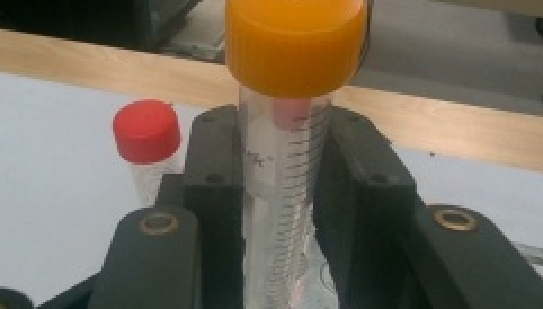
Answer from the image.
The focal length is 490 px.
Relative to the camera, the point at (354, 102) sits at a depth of 436mm.
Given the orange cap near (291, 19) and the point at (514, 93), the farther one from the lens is the point at (514, 93).
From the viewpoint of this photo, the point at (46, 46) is 501mm away.
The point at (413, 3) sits 2245mm from the camera.
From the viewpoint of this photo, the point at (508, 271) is 63mm away.
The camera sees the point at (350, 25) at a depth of 64mm.
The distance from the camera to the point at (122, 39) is 1553mm.
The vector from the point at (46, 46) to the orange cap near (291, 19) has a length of 508mm.
